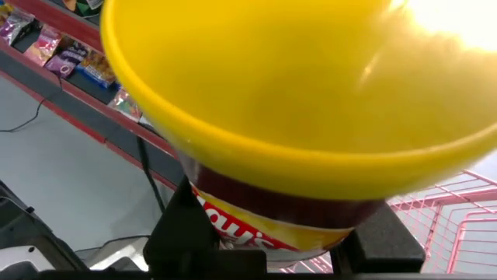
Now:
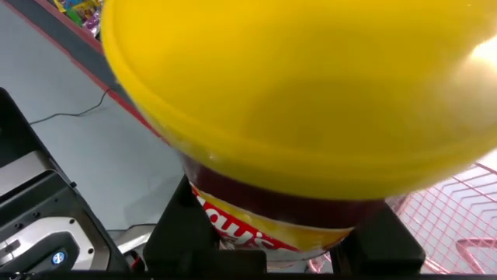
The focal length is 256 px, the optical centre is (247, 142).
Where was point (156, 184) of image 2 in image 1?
[104, 193]
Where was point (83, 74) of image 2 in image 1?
[14, 86]
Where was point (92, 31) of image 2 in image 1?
[6, 38]
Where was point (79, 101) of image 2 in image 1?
[12, 116]
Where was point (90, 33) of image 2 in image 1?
[4, 41]
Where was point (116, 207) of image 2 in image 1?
[61, 222]
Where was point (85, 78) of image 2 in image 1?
[17, 91]
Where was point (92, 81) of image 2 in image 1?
[24, 93]
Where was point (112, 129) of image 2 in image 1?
[52, 142]
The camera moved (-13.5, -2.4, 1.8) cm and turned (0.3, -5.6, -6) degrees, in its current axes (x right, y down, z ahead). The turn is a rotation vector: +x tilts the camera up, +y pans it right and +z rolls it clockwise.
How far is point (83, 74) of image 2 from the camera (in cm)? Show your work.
In image 1: (14, 86)
Lens distortion: small
With the camera's turn undone = (14, 86) rotated by (-0.3, 5.6, 6) degrees = (63, 71)
Parallax in x = 63 − 83 = -20 px
Pixels from centre = 63 − 247 = -184 px
Depth = (focal length × move right − pixels from centre × move ahead) ÷ parallax = (256 × (-13.5) − (-184) × 1.8) ÷ (-20) = (-3456 − (-331.2)) ÷ (-20) = -3124.8 ÷ (-20) = 156.2 cm
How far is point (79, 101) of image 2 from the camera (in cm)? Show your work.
In image 1: (12, 116)
Lens distortion: small
With the camera's turn undone = (12, 116) rotated by (-0.3, 5.6, 6) degrees = (58, 98)
Parallax in x = 58 − 79 = -21 px
Pixels from centre = 58 − 247 = -189 px
Depth = (focal length × move right − pixels from centre × move ahead) ÷ parallax = (256 × (-13.5) − (-189) × 1.8) ÷ (-21) = (-3456 − (-340.2)) ÷ (-21) = -3115.8 ÷ (-21) = 148.4 cm
